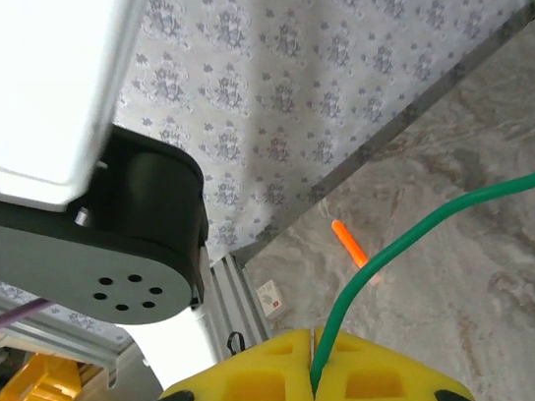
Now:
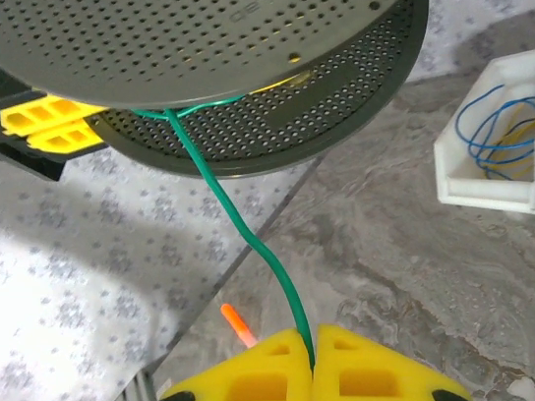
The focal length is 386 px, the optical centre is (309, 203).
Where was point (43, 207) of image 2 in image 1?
[161, 76]
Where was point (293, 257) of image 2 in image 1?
[426, 193]
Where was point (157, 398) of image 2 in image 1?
[254, 292]
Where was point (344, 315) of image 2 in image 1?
[500, 290]
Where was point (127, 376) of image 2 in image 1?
[216, 257]
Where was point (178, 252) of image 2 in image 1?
[287, 147]
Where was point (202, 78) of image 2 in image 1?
moved
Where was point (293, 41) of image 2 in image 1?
out of view
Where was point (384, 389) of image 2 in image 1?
on the gripper
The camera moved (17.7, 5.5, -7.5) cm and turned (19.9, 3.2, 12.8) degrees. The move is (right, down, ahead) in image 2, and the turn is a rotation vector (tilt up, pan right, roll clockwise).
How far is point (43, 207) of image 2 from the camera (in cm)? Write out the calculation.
Match in image 1: (161, 76)
Lens distortion: small
Corrected for the turn = (161, 76) rotated by (-19.9, -3.2, -12.8) degrees = (132, 249)
Shift in x = 132 - 43 = 89 px
Pixels from centre = 132 - 309 = -177 px
Depth = (focal length · move right - pixels from centre · move ahead) / shift = (386 · 17.7 - (-177) · (-7.5)) / 89 = (6832.2 - 1327.5) / 89 = 5504.7 / 89 = 61.9 cm
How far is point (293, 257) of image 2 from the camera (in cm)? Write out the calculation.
Match in image 1: (426, 193)
Lens distortion: small
Corrected for the turn = (426, 193) rotated by (-19.9, -3.2, -12.8) degrees = (417, 305)
Shift in x = 417 - 293 = 124 px
Pixels from centre = 417 - 309 = 108 px
Depth = (focal length · move right - pixels from centre · move ahead) / shift = (386 · 17.7 - 108 · (-7.5)) / 124 = (6832.2 - (-810)) / 124 = 7642.2 / 124 = 61.6 cm
